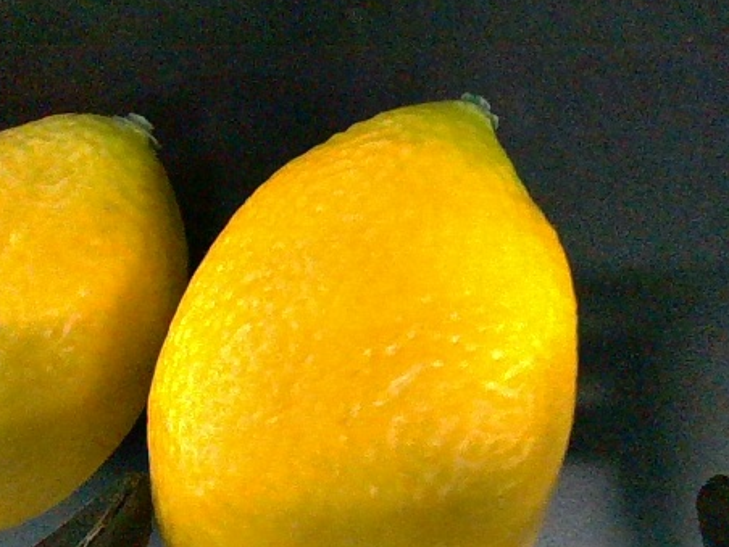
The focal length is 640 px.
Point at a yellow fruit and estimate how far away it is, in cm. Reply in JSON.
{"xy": [7, 317], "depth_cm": 9.2}
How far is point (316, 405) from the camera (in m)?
0.077
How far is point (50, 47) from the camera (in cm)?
14.9
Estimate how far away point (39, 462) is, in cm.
9.9
